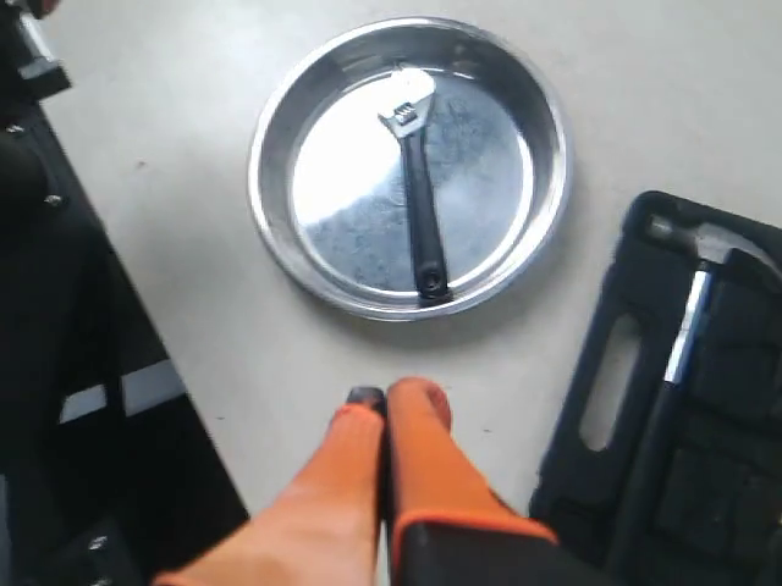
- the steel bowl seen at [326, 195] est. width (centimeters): 23.5
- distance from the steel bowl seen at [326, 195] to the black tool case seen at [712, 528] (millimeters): 349
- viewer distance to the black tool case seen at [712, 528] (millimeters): 381
